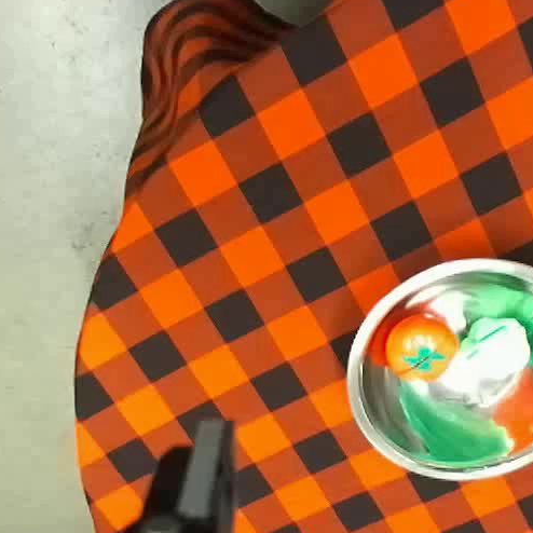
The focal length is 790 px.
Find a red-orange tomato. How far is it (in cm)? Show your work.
Pixel: (421, 345)
Edge pixels: (400, 377), (436, 318)
Span in pixels = √((436 - 400)² + (377 - 318)²) = 69 px
True span ≈ 6.0 cm
Depth = focal length × true span / span in pixels = 790 × 6.0 / 69 = 68.7 cm
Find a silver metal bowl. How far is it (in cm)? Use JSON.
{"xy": [435, 291], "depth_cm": 66.4}
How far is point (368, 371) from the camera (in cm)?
68.0
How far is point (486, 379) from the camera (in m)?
0.71
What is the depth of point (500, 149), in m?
0.65
